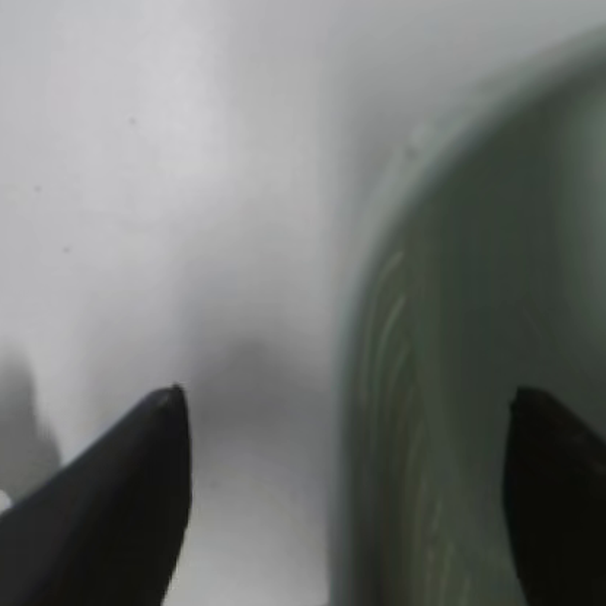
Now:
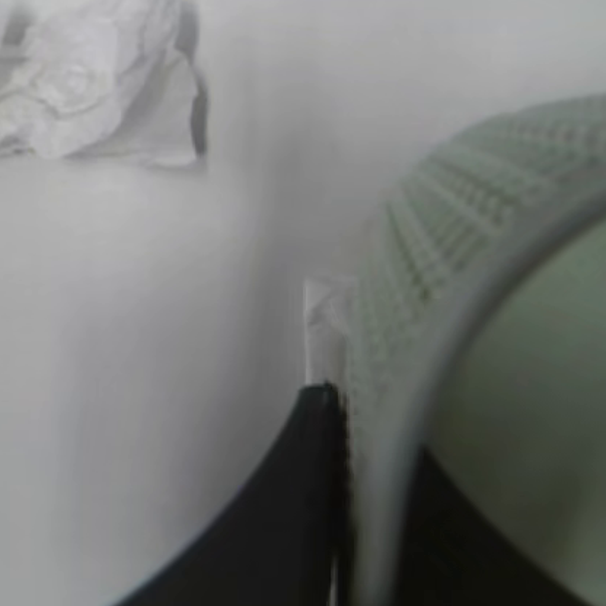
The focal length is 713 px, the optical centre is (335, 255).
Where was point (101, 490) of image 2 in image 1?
out of view
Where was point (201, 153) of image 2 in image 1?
hidden
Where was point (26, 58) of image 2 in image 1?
out of view
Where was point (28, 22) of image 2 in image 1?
out of view
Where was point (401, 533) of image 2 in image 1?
on the gripper
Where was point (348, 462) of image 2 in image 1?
on the gripper
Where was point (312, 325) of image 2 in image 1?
out of view
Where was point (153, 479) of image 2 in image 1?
out of view
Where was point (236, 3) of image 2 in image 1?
[65, 368]
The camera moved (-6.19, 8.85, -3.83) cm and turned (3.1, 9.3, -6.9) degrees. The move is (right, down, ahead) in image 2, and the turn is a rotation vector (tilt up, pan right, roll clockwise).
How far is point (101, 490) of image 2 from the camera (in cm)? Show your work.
In image 1: out of view, so can't triangulate
Depth ~ 19.7 cm
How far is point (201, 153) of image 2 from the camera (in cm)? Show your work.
In image 1: hidden, so can't triangulate
Depth ~ 18.8 cm
